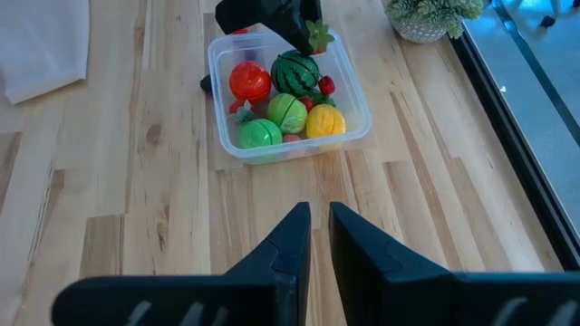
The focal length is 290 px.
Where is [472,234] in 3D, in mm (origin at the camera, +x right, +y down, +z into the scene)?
(232, 90, 371)

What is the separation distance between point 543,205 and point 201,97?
495mm

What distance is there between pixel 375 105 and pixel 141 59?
0.37m

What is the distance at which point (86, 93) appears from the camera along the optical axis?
0.42 m

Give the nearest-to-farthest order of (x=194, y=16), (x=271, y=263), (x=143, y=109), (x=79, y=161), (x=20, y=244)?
(x=271, y=263), (x=20, y=244), (x=79, y=161), (x=143, y=109), (x=194, y=16)

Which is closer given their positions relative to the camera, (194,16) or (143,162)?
(143,162)

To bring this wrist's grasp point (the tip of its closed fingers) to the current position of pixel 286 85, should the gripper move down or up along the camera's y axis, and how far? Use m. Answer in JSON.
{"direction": "up", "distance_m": 0.122}

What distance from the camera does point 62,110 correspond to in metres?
0.40

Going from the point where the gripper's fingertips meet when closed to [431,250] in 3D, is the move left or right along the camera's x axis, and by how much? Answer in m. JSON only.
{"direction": "right", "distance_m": 0.162}

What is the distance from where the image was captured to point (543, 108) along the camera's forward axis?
5.904 feet

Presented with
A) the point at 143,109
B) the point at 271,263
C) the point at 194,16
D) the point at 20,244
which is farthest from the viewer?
the point at 194,16

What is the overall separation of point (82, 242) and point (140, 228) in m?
0.06

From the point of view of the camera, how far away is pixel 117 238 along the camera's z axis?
1.092ft

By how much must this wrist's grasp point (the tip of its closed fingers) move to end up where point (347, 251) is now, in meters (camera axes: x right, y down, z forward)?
(0.005, 0.005, -0.029)

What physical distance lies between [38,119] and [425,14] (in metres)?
0.56

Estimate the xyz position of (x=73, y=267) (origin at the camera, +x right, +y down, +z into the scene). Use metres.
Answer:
(-0.237, 0.113, 0.316)

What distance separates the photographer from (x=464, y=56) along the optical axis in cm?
50.2

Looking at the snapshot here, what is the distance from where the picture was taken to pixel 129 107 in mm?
412

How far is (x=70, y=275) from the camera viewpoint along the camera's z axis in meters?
0.31

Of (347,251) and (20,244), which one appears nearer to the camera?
(347,251)

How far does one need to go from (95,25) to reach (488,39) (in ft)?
7.86

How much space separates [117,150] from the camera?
381 millimetres

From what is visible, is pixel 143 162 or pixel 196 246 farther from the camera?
pixel 143 162

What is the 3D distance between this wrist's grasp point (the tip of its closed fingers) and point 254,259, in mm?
49

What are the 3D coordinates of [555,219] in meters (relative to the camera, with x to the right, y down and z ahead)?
(0.342, 0.072, 0.376)

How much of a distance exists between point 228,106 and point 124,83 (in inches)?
6.38

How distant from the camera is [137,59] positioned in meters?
0.45
